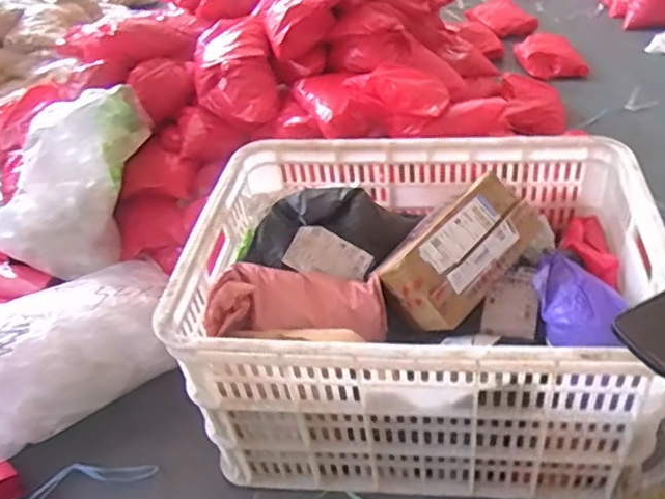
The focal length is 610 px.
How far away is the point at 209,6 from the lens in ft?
4.862

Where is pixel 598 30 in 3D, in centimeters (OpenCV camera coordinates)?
(87.2, -71.8, 187.8)

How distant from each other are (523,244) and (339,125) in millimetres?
476

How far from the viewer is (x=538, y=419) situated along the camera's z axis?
716 mm

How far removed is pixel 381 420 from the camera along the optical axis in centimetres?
76.3

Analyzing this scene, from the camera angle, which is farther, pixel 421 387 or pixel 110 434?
pixel 110 434

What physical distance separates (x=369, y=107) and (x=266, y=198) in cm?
26.8

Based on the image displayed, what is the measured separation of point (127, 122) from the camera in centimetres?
111.2

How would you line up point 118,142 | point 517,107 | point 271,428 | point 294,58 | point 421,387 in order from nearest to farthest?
1. point 421,387
2. point 271,428
3. point 118,142
4. point 294,58
5. point 517,107

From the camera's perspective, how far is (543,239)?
90.8 centimetres

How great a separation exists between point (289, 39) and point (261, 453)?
30.50 inches

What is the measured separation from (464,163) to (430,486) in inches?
18.52

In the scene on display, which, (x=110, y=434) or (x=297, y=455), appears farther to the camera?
(x=110, y=434)

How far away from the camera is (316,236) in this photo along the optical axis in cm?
90.6

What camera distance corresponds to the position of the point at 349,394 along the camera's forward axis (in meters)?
0.735

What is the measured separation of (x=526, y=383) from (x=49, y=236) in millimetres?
854

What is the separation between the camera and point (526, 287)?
842mm

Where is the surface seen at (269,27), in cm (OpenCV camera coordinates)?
(-12.7, -44.9, 121.4)

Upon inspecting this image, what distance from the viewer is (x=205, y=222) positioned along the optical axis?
0.839m

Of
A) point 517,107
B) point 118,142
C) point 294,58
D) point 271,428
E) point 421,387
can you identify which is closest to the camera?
point 421,387

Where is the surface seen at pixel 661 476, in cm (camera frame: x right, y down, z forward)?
(45.0, 31.0, 82.2)

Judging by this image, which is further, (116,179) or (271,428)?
(116,179)

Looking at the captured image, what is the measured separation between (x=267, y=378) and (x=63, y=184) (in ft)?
1.928
